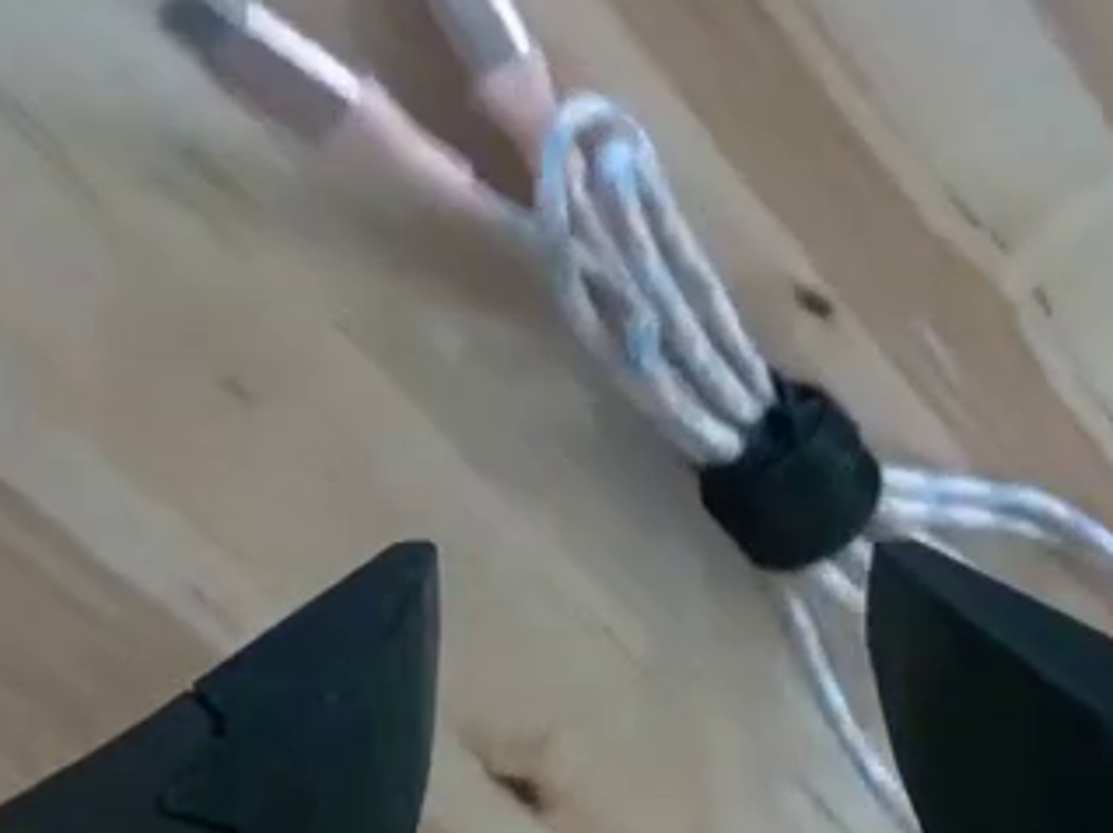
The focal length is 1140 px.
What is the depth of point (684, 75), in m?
0.15
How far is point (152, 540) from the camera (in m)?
0.16
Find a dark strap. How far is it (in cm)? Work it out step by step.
Pixel: (796, 491)
Endpoints: (742, 549), (848, 419)
Apparent span = sqrt((848 - 742)**2 + (549 - 419)**2) = 168 px
Actual span ~ 2.3 cm
Depth = focal length * actual span / apparent span = 1140 * 2.3 / 168 = 15.6 cm
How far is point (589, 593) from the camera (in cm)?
17.3
